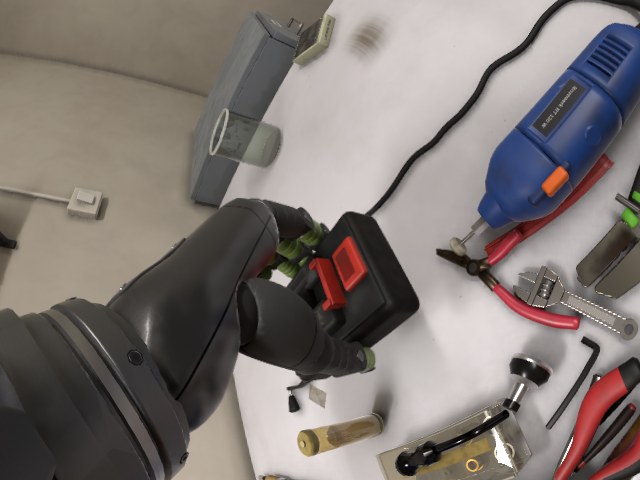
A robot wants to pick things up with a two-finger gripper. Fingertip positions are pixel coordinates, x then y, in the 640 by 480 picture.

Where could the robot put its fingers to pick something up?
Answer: [[327, 412], [341, 460]]

